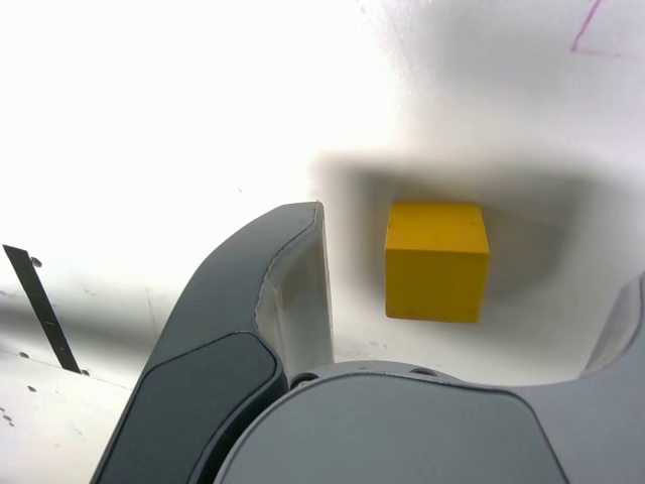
What does the solid yellow cube seen at (435, 242) measure across?
0.040 metres.
What's the distance to the thin black strip seen at (18, 257) from the camera position?
0.285 metres.
